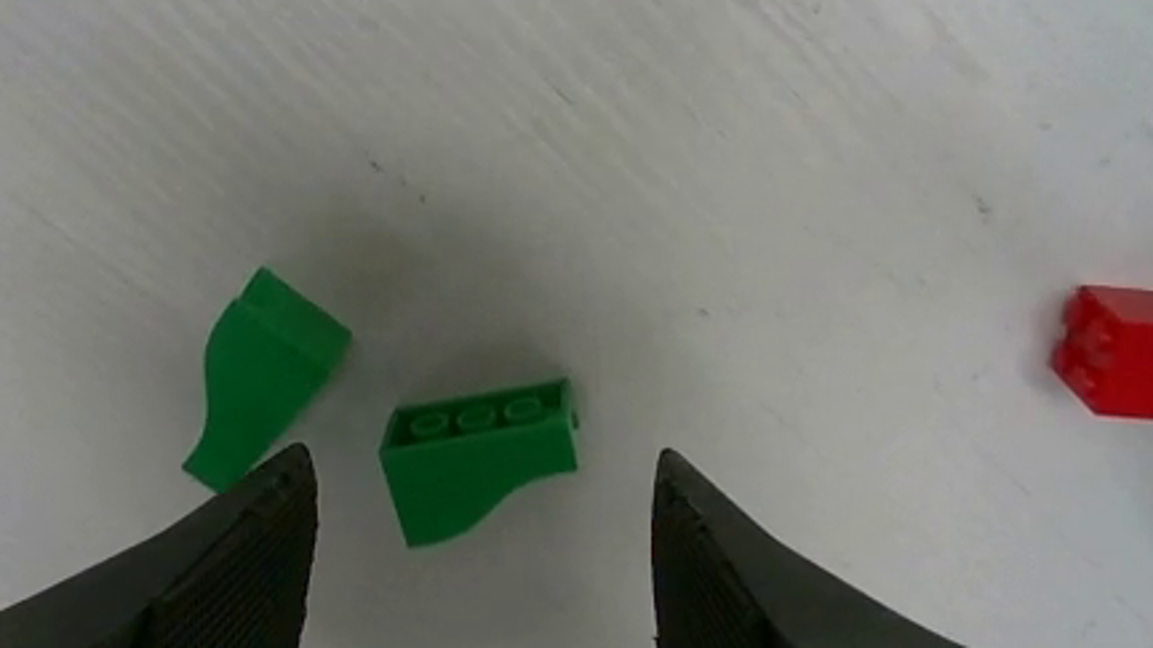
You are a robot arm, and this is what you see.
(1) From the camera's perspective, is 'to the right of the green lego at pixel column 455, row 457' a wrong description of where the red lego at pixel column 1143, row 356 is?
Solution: No
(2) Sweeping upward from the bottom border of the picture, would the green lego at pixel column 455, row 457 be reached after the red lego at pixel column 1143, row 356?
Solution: No
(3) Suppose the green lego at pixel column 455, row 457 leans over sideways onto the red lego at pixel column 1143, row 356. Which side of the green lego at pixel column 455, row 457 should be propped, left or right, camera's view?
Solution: Right
